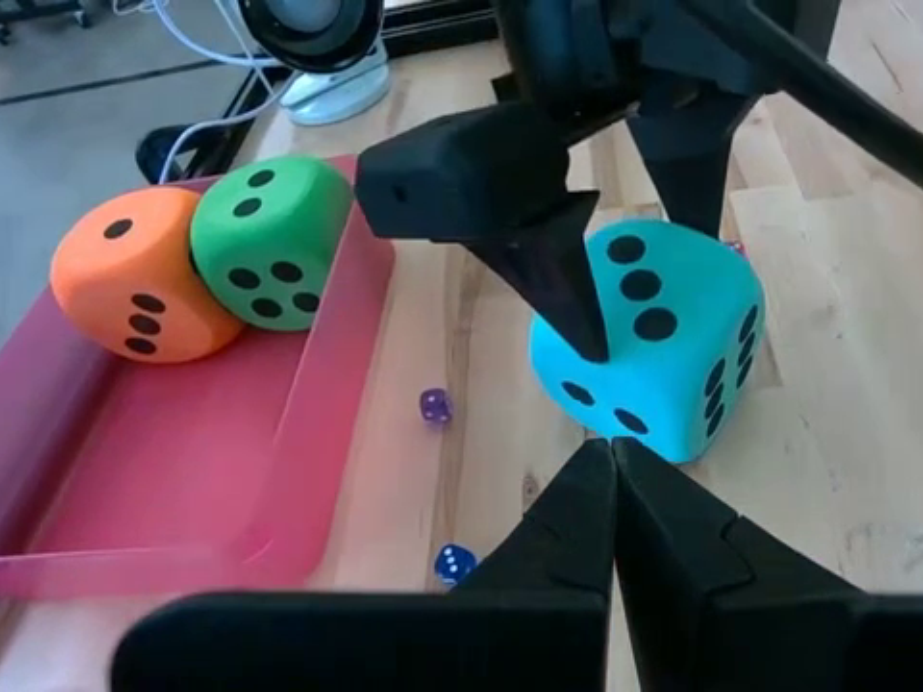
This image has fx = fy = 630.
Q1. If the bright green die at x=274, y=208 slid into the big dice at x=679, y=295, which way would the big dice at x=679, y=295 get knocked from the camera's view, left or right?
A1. right

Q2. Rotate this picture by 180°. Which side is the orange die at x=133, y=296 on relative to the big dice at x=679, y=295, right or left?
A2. right

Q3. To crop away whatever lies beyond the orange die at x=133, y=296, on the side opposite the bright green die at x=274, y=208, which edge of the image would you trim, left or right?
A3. left

